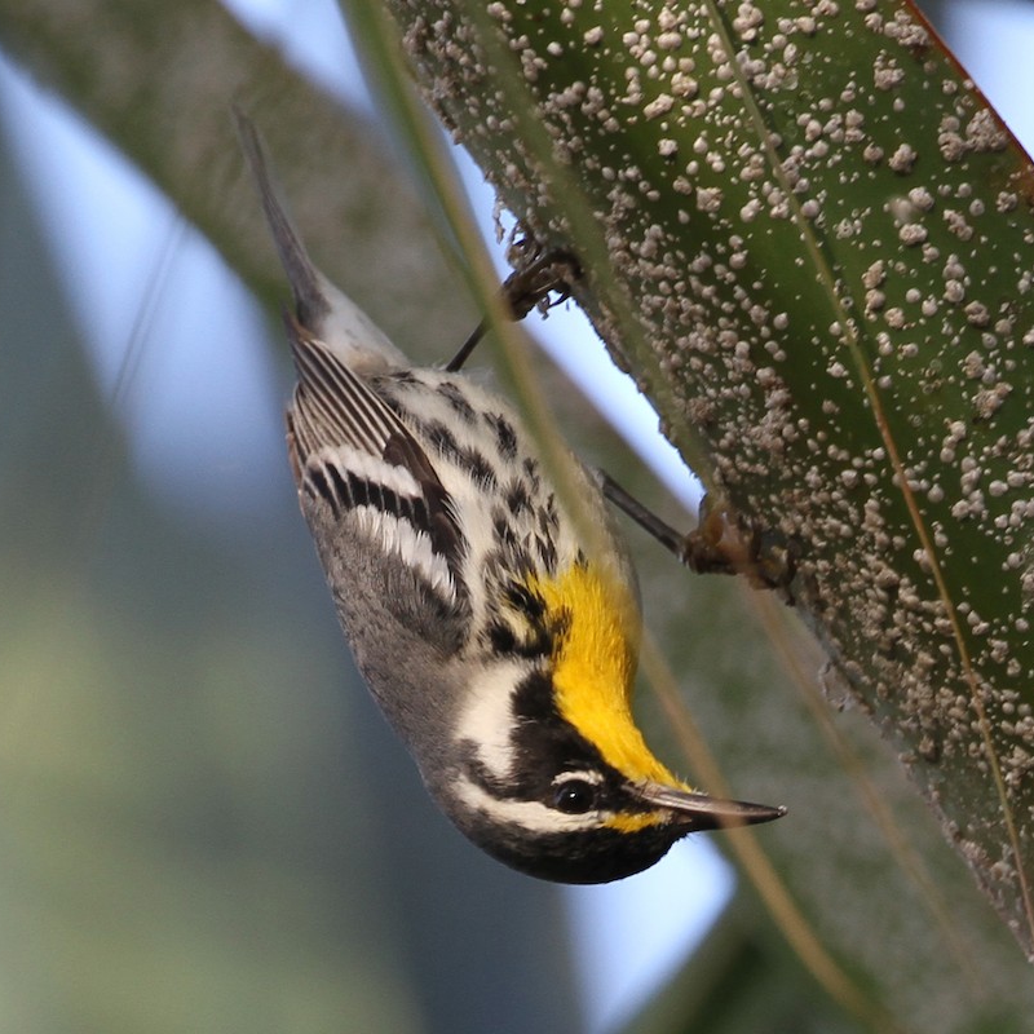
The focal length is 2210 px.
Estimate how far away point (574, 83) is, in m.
0.14
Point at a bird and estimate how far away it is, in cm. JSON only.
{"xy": [478, 596], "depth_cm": 25.4}
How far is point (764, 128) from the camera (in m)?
0.14
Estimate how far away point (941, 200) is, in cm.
14.0
